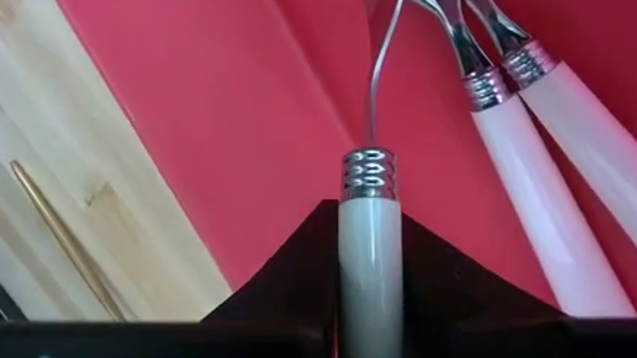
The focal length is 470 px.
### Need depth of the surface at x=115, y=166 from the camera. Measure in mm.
~245 mm.

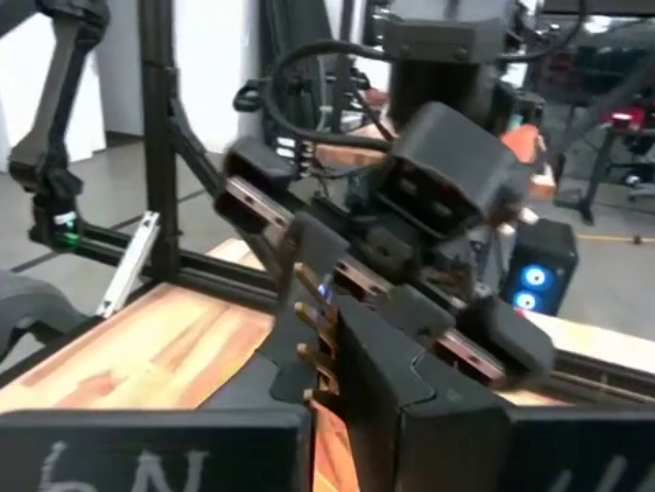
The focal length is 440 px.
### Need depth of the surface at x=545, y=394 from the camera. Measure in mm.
~499 mm.

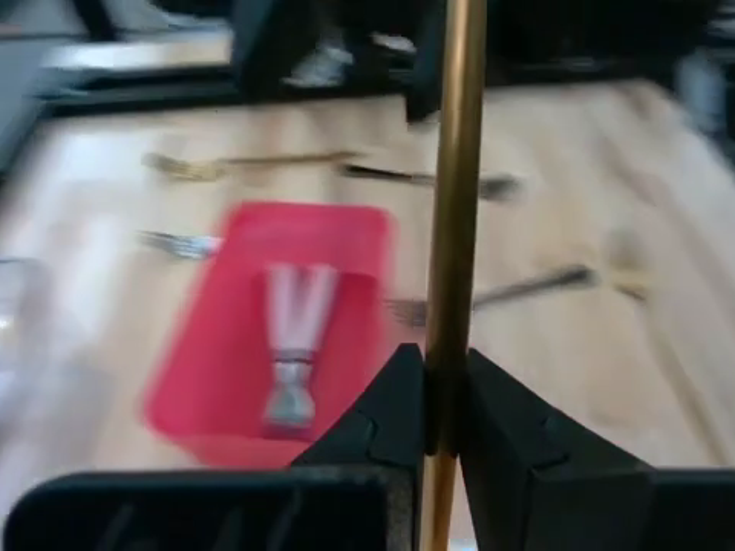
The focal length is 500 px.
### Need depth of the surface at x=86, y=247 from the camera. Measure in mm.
~455 mm.

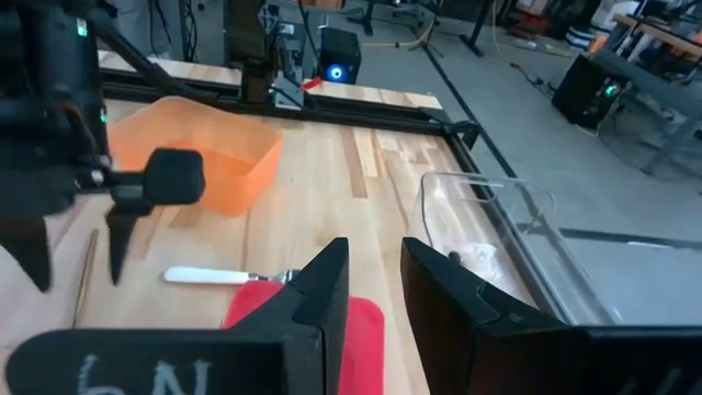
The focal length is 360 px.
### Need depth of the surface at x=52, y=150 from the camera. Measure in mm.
~213 mm.

